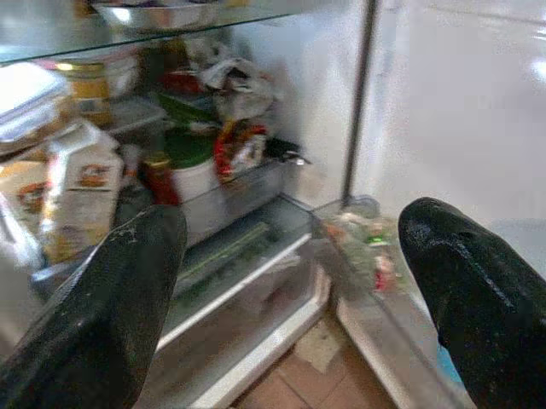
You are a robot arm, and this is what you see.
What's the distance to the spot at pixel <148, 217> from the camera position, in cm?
About 8.5 centimetres.

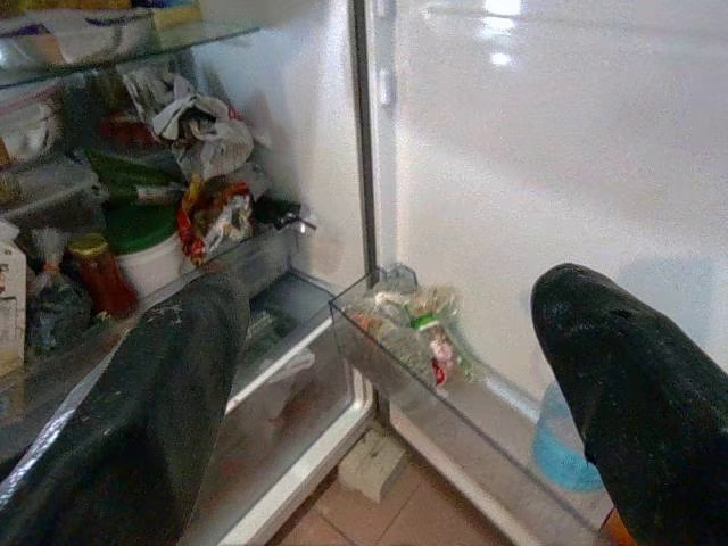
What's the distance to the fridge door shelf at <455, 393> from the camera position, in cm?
About 52.9 centimetres.

